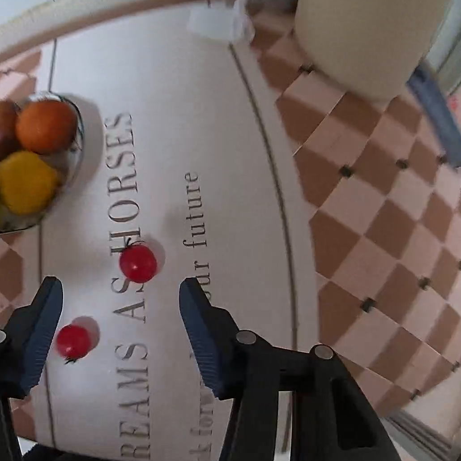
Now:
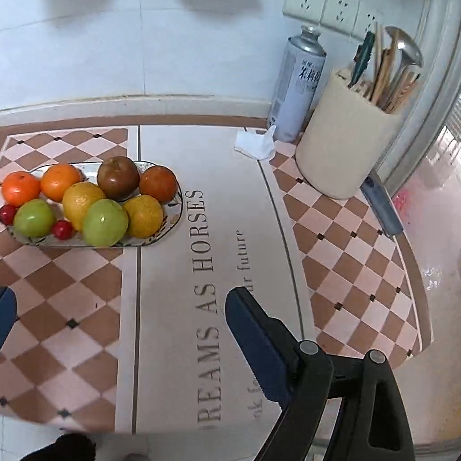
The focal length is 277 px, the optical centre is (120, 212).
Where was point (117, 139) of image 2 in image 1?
[28, 68]
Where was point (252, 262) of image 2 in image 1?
[209, 232]
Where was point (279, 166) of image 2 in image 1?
[268, 49]
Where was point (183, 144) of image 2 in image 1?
[110, 46]
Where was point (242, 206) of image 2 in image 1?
[198, 127]
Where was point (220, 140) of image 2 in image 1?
[167, 27]
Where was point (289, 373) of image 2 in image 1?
on the gripper
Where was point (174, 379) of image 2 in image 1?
[89, 404]
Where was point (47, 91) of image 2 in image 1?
out of view
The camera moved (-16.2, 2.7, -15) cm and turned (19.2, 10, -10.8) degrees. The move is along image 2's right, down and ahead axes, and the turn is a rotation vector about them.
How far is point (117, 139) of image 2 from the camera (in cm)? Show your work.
Match in image 1: (28, 68)
Lens distortion: too large to triangulate
Depth by eye ≈ 52.9 cm
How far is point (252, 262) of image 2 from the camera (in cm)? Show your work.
Match in image 1: (209, 232)
Lens distortion: too large to triangulate
Depth by eye ≈ 35.9 cm
